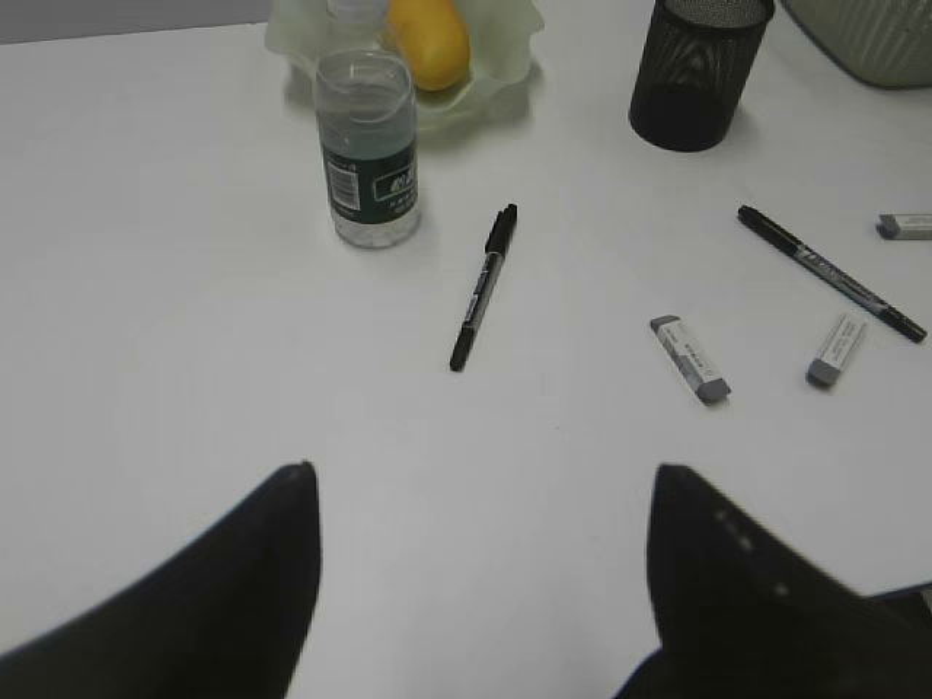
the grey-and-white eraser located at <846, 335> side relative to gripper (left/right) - right
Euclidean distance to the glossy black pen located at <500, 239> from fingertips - 37 cm
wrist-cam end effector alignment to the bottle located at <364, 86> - left by 6 cm / up by 5 cm
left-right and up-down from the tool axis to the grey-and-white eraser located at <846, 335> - right by 22 cm / down by 9 cm
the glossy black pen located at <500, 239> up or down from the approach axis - down
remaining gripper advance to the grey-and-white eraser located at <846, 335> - 30 cm
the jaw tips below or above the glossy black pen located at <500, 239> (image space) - below
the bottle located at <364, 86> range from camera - 39 cm
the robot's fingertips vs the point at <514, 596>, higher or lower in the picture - higher
